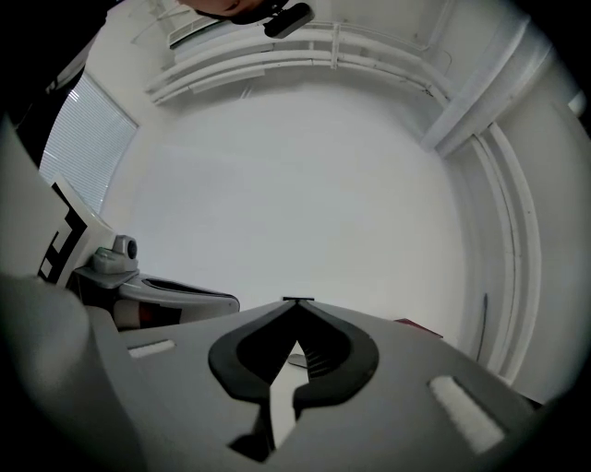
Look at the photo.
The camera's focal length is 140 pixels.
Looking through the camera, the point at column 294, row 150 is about 0.83m away.
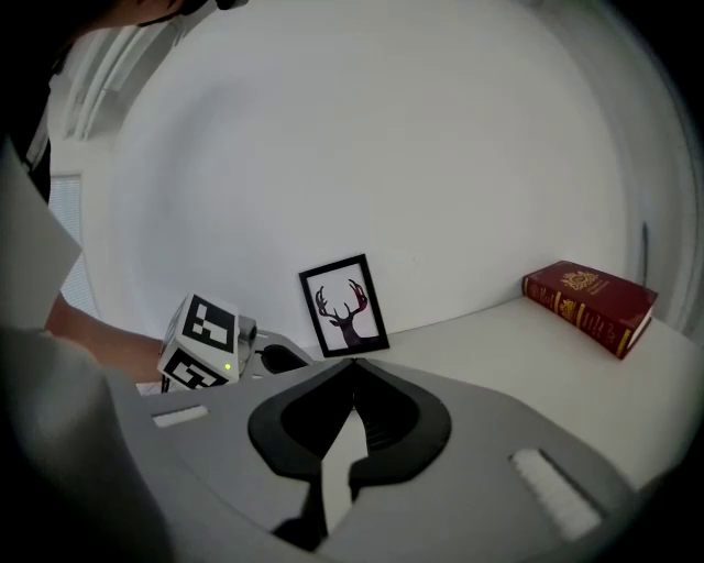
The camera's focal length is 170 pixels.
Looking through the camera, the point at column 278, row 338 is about 0.23m away.
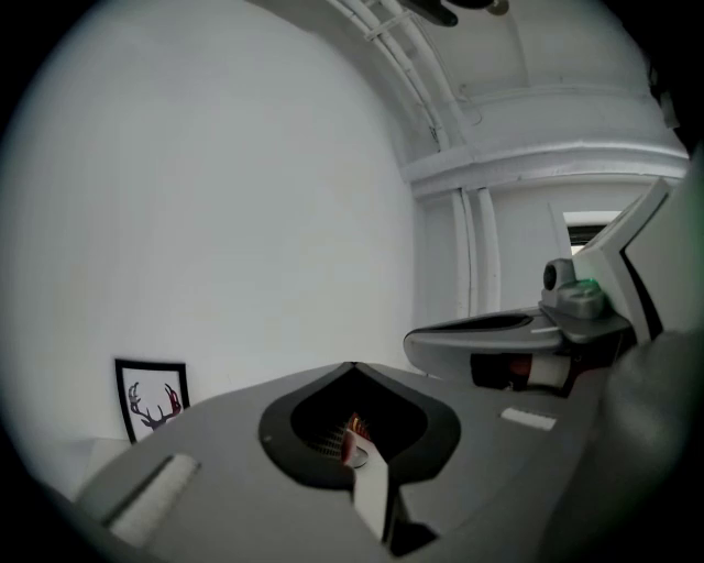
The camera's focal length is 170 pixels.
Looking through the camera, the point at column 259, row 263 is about 0.38m away.
